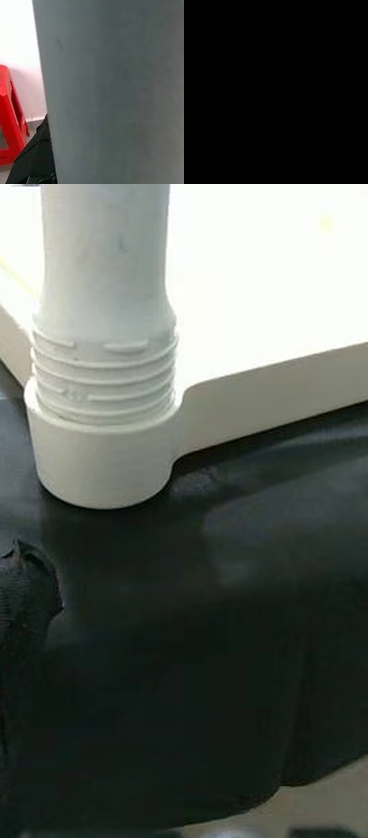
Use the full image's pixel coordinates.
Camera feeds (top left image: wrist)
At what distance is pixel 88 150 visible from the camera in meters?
0.06

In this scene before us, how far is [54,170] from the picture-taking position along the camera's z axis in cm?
6.3

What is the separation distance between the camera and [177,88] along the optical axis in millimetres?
47

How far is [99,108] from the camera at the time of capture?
0.168ft

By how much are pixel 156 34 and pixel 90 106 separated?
0.02m

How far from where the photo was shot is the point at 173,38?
4.3 cm

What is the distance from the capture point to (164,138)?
5.3cm

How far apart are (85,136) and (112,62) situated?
0.02 meters

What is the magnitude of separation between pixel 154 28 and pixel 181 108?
0.02 m

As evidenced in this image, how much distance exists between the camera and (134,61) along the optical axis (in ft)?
0.15

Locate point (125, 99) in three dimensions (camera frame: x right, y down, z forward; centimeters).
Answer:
(0.7, 0.1, 4.9)

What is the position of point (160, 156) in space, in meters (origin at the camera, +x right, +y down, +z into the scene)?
(0.016, 0.015, 0.055)

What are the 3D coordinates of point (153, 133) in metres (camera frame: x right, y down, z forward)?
(0.014, 0.009, 0.052)

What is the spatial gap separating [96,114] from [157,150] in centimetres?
1.6

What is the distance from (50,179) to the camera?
0.06m

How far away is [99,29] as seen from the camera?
0.04 meters
